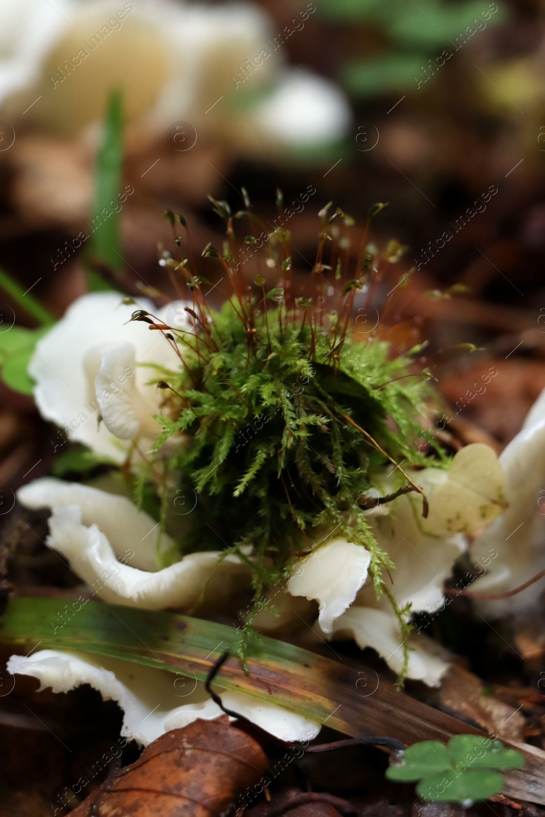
> Hey, which is nearer the camera, the green grass blade at 109,186 or the brown twig at 392,460?
[A] the green grass blade
[B] the brown twig
[B]
> Can you tell how far the green clover leaf at 454,767 is from the camera?
[A] 106 mm
[B] 56 mm
[A]
> Less than 80 mm from the camera: is that where the white mushroom at 152,693 is?
[A] Yes
[B] No
[B]
> Find the depth of pixel 388,447.
[A] 270 mm
[B] 124 mm
[B]
> Estimate how far the green clover leaf at 454,767 lies from the thin dark twig at 359,742 in the physical scene. Report lengths in mm.
12 mm.
